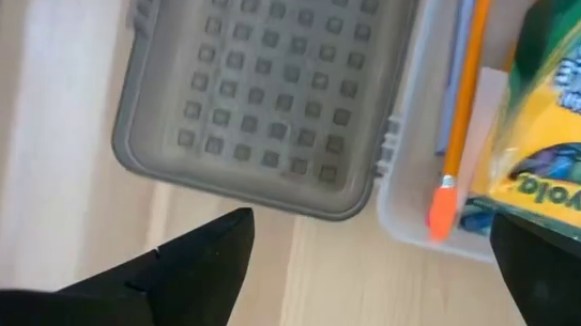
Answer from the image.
- Pushing the orange pencil located at (465, 91) away from the lid located at (271, 79): left or right, camera view?
- right
- Which half of the frame is the better place to drop a tool that must not touch the orange pencil located at (465, 91), left or right?
- left
- If someone looks at this photo as it is, which side, left or right, should they search for the crayon box located at (575, 122)?
- right
